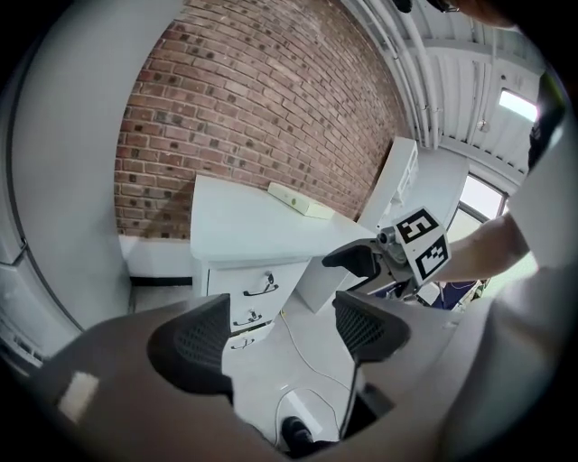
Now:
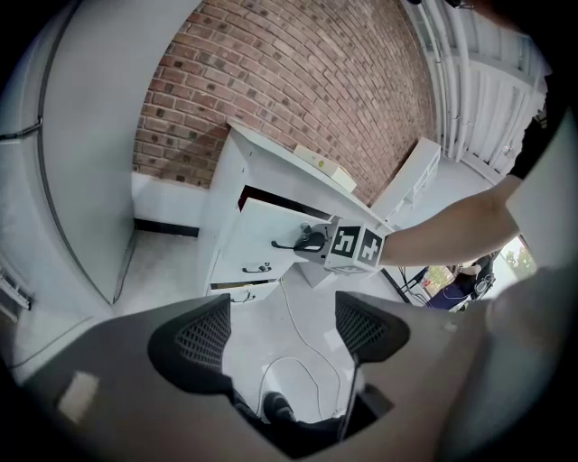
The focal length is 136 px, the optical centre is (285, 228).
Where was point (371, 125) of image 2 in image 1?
[342, 142]
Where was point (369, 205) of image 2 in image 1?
[357, 217]
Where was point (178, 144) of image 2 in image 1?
[156, 205]
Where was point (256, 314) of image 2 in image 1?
[260, 353]
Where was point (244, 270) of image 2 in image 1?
[235, 323]
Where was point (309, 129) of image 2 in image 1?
[279, 164]
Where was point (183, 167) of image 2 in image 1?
[165, 224]
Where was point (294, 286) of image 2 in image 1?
[296, 316]
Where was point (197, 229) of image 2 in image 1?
[190, 278]
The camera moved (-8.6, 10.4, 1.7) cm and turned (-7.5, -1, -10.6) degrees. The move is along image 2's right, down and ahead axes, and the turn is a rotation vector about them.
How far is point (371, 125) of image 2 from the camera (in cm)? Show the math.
Match in image 1: (342, 142)
Lens distortion: too large to triangulate
Estimated depth: about 84.0 cm
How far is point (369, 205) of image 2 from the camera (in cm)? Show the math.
Match in image 1: (357, 217)
Lens distortion: too large to triangulate
Estimated depth: about 170.2 cm
